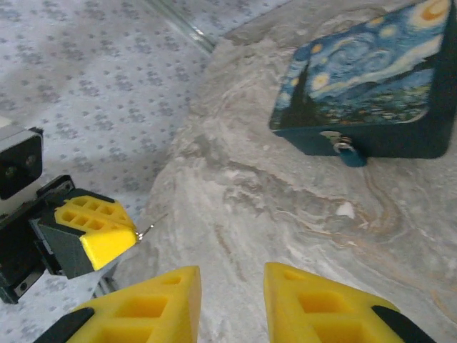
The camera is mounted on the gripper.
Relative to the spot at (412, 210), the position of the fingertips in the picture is lower.
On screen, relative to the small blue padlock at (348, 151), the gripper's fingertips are lower.
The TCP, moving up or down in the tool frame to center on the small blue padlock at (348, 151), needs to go 3.8 cm down.
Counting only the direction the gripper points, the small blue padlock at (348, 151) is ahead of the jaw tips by 21.5 cm.
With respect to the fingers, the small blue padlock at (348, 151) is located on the right.
